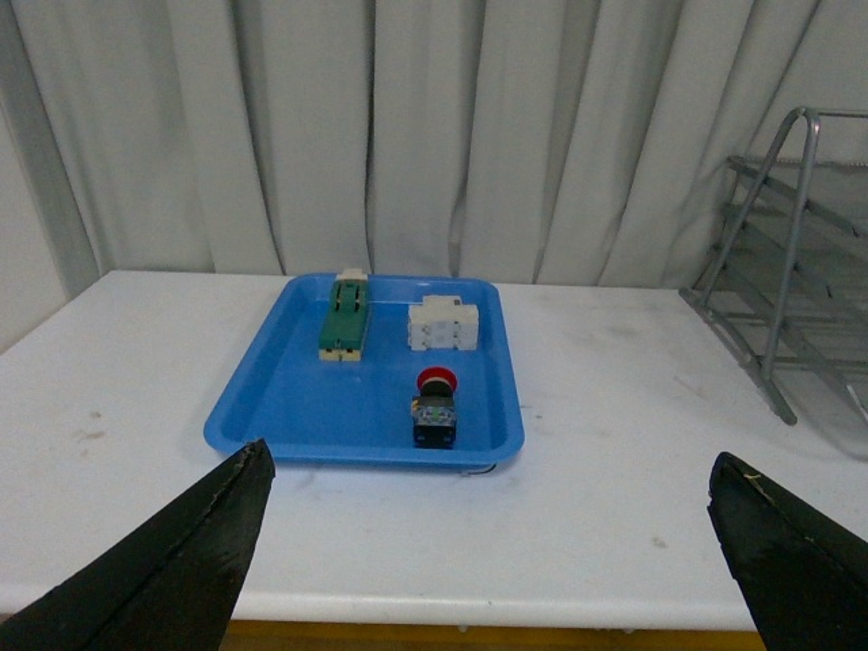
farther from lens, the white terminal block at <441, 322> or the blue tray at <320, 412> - the white terminal block
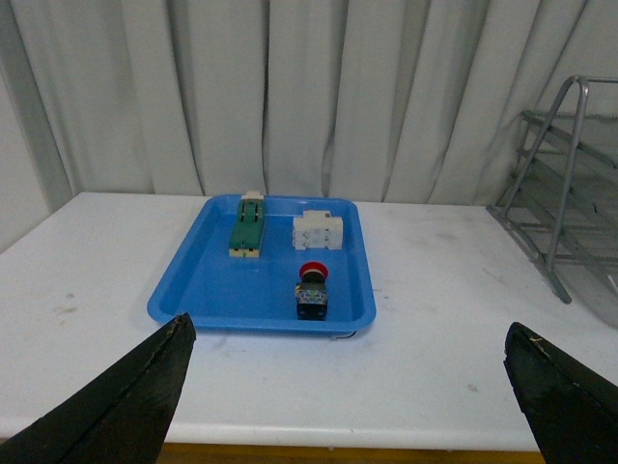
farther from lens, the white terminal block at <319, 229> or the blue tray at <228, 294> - the white terminal block
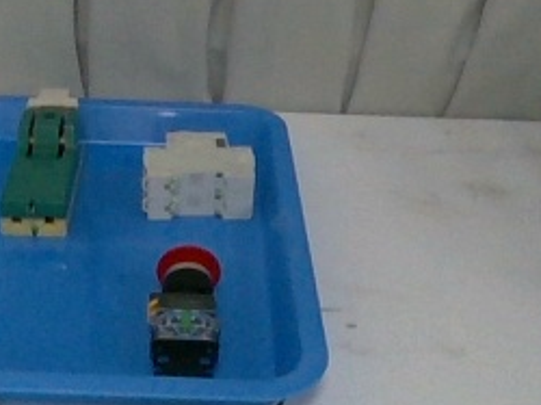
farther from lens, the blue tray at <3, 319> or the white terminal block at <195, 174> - the white terminal block
